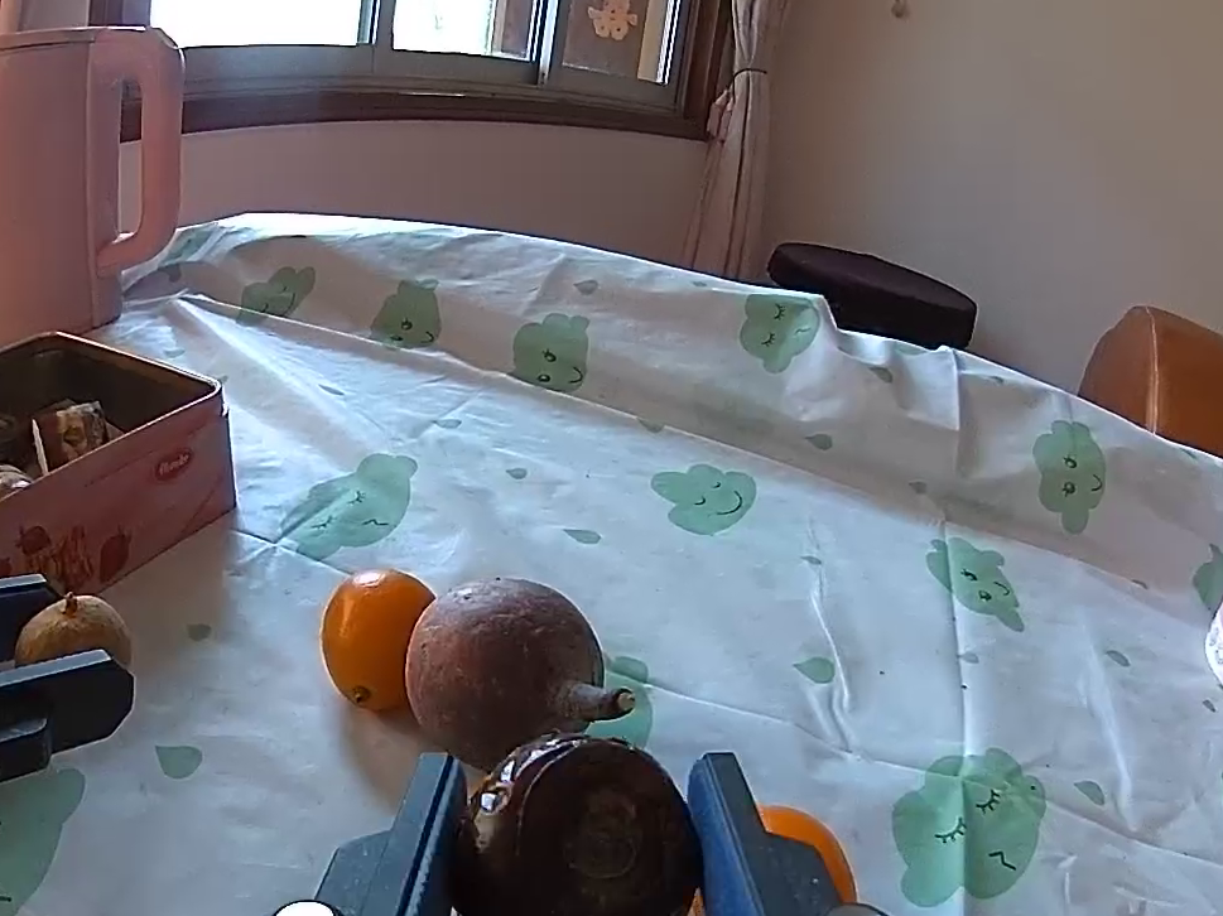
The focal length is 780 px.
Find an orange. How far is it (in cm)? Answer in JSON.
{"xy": [375, 607], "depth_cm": 19.9}
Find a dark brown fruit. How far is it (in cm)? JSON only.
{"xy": [501, 659], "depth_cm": 17.3}
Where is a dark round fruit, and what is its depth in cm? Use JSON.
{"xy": [572, 858], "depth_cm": 10.1}
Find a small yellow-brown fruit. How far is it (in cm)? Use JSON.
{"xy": [81, 623], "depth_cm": 13.4}
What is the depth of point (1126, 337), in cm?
124.0
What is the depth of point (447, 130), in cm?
141.1
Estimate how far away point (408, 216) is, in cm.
145.2
